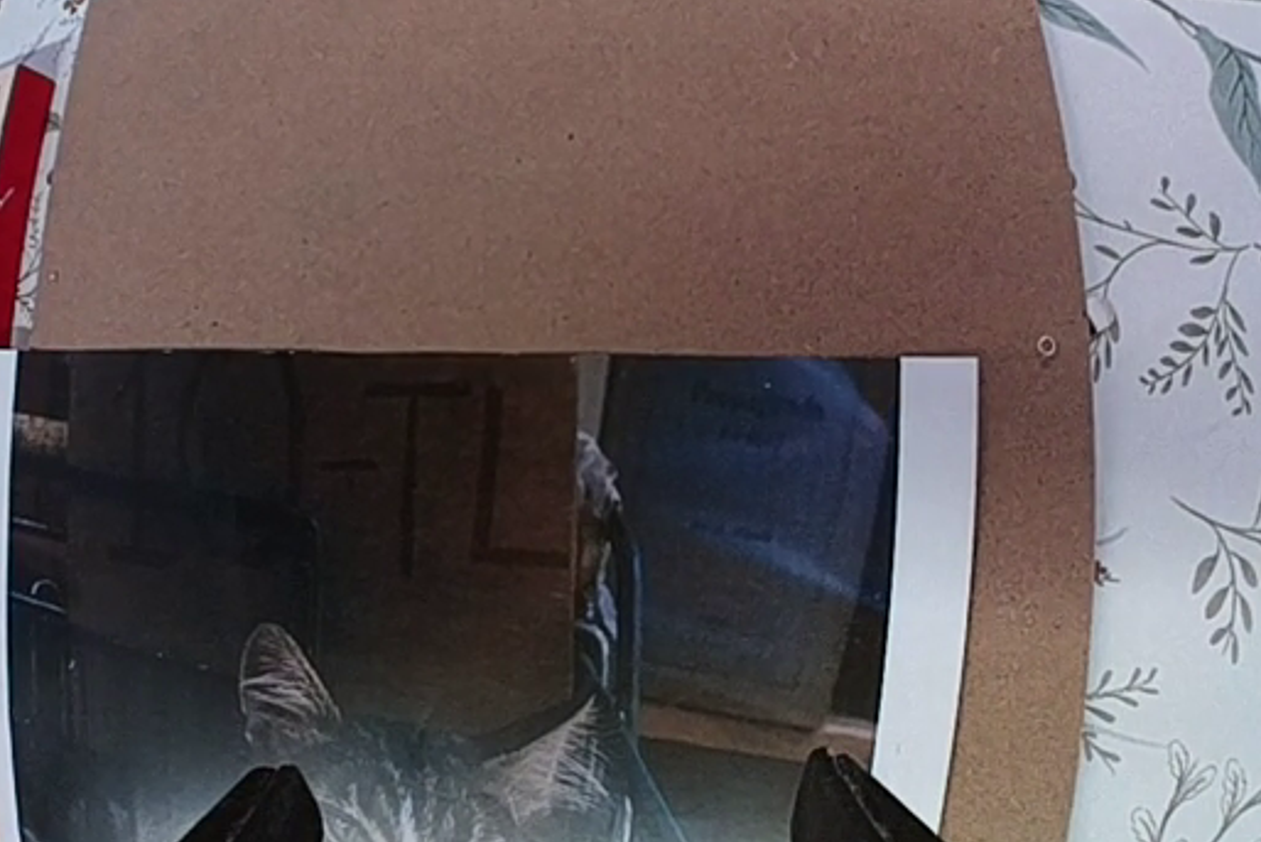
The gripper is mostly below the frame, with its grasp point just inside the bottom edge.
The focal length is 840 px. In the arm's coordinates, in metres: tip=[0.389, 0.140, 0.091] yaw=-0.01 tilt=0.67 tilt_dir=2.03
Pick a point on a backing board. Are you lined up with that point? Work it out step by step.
Backing board: pixel (560, 92)
Going straight down, the gripper lands at: (676, 677)
Gap right in the picture ≈ -0.021 m
Gap up in the picture ≈ 0.134 m
Picture right, in the arm's axes = (cos(yaw), sin(yaw)) = (cos(-0.01), sin(-0.01)) = (1.000, -0.010)
Picture up, in the arm's axes = (-sin(yaw), cos(yaw)) = (0.010, 1.000)
Move = gap right × picture right + gap up × picture up = -0.021 × (1.000, -0.010) + 0.134 × (0.010, 1.000) = (-0.020, 0.134) m
Goal = tip + move = (0.389, 0.140) + (-0.020, 0.134) = (0.369, 0.274) m
Length of the move = √((-0.020)² + 0.134²) = 0.135 m
Lined up (within 0.02 m)? 0.135 ≥ 0.02, so no
